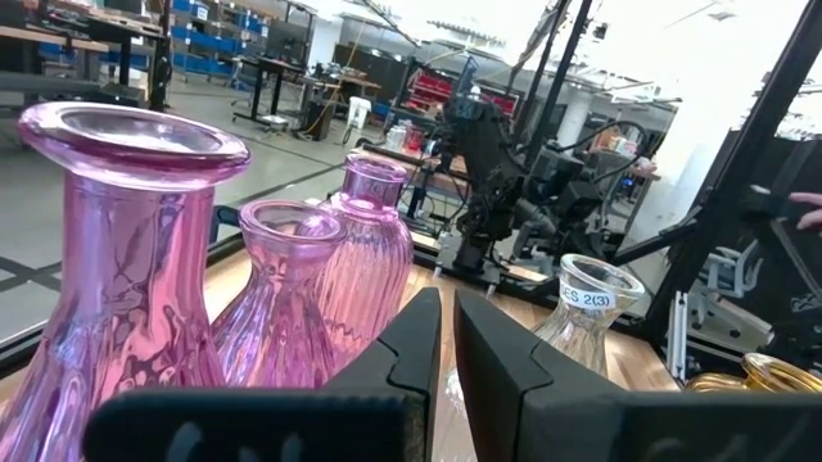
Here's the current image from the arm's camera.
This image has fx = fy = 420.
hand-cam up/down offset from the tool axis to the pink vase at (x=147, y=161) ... 0.04 metres up.
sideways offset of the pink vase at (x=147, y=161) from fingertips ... 0.05 metres left.
